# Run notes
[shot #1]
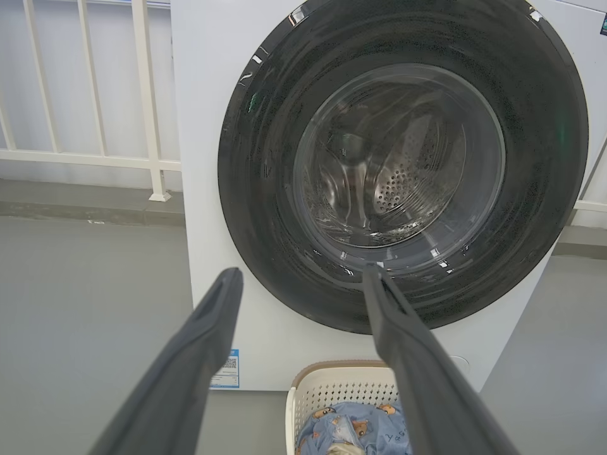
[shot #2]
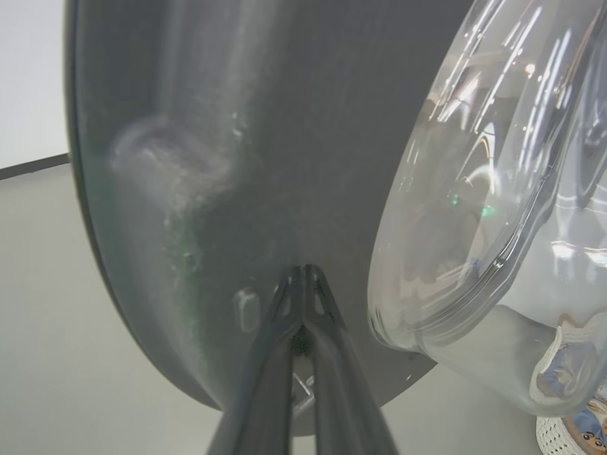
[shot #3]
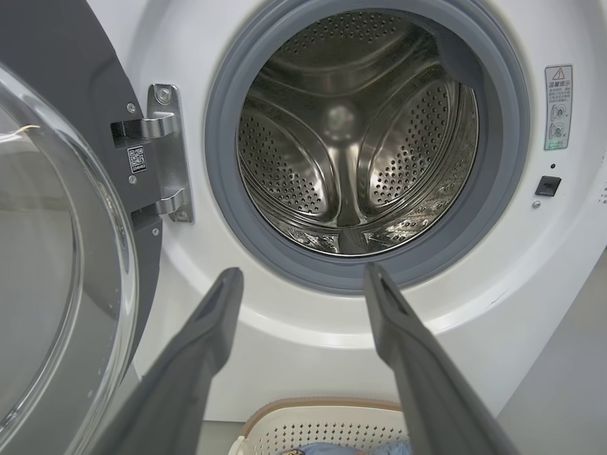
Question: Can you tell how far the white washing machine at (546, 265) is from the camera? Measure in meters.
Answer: In this image, the depth of the white washing machine at (546, 265) is roughly 0.335 metres.

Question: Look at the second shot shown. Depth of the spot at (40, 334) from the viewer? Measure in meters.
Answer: The distance between the camera and the spot at (40, 334) comes out to 0.676 metres.

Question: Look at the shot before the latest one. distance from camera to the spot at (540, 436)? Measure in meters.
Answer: The photo places the spot at (540, 436) at a depth of 0.410 metres.

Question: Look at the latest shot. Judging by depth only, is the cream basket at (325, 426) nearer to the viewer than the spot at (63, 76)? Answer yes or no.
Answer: no

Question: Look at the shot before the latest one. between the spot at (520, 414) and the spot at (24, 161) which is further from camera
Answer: Between the spot at (520, 414) and the spot at (24, 161), the greater distance from the camera belongs to the spot at (24, 161).

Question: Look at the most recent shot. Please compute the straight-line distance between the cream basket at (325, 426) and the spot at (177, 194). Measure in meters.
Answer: The estimated distance from the spot at (177, 194) to the cream basket at (325, 426) is 0.370 metres.

